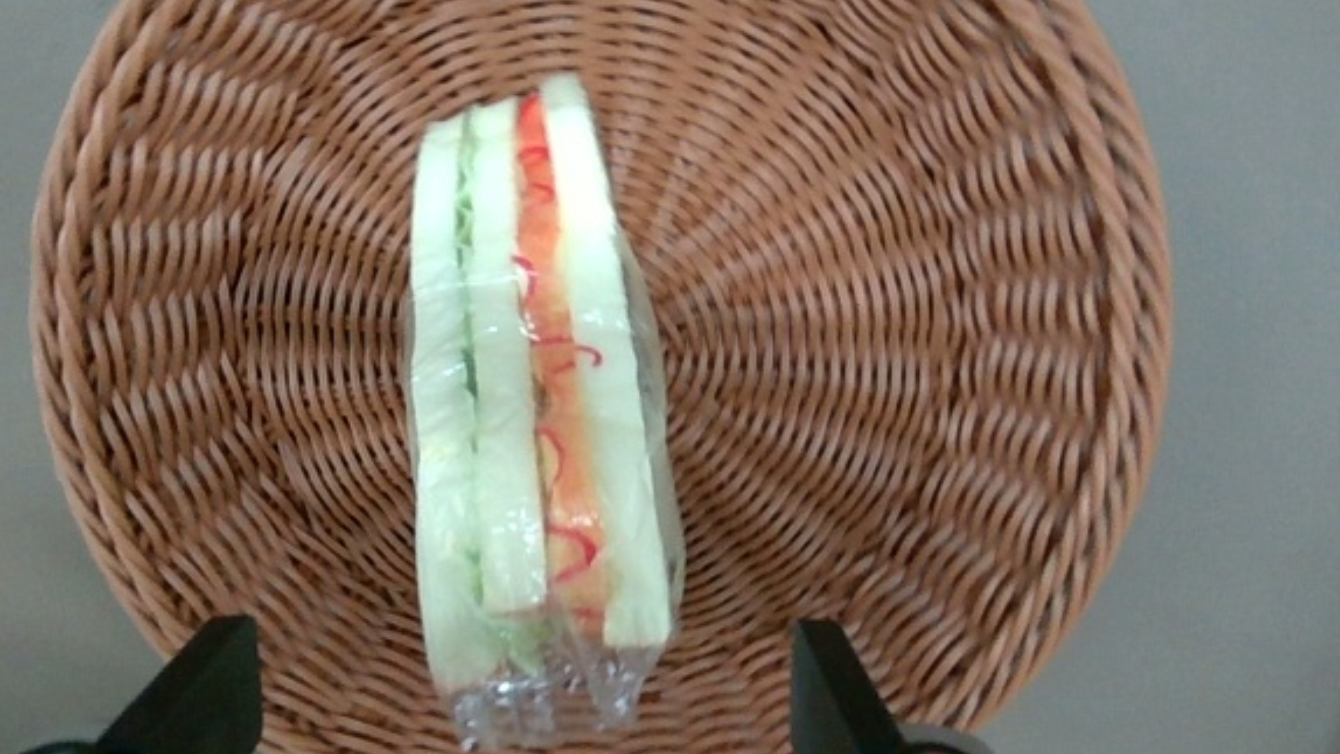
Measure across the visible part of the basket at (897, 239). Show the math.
Real size ≈ 28.9 cm
Edges: (31, 316), (1170, 316)
Apparent size = 1170 - 31 = 1139 px
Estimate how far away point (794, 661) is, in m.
0.141
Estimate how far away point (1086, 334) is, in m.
0.232
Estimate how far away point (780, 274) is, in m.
0.263
